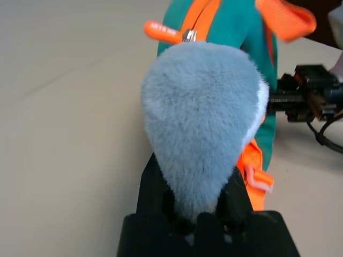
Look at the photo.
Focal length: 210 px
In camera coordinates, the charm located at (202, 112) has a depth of 0.071 m.
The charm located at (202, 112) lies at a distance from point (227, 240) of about 0.039 m.
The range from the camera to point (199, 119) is 0.071 m.
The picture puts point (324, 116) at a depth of 0.223 m.
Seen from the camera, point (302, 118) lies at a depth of 0.263 m.
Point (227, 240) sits 0.059 m from the camera.
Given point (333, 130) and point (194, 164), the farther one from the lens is point (333, 130).
